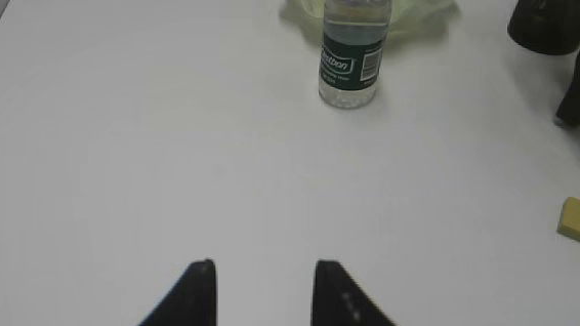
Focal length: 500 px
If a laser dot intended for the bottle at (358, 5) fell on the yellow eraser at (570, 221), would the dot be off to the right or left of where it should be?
Right.

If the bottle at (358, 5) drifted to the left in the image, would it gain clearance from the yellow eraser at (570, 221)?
Yes.

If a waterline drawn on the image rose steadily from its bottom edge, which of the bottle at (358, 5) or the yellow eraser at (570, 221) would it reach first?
The yellow eraser.

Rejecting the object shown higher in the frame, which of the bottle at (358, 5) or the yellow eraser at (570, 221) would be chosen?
The yellow eraser.

